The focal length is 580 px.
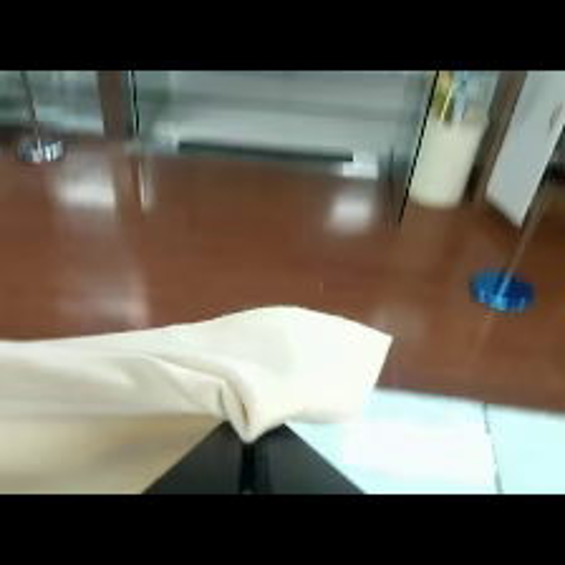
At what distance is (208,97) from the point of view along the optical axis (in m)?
1.39

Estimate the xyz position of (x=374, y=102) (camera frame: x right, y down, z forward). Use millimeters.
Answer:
(300, -494, 1345)

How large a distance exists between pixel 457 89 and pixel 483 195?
9.28 inches

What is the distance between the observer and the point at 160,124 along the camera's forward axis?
1439mm

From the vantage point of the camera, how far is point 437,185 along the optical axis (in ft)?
4.12

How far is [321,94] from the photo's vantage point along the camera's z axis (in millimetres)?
1351

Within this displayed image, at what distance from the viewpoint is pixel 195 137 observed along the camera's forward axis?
4.759 ft

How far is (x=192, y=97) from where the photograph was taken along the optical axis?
1.39 metres

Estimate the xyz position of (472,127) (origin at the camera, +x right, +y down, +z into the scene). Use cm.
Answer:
(46.1, -38.0, 117.5)

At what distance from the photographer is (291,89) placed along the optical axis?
1353mm

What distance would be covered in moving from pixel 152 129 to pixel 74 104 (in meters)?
0.20

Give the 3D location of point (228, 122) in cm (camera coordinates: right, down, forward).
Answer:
(-4.2, -47.4, 142.4)

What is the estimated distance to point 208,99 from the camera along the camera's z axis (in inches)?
54.82

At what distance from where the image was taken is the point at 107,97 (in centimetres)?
138.2
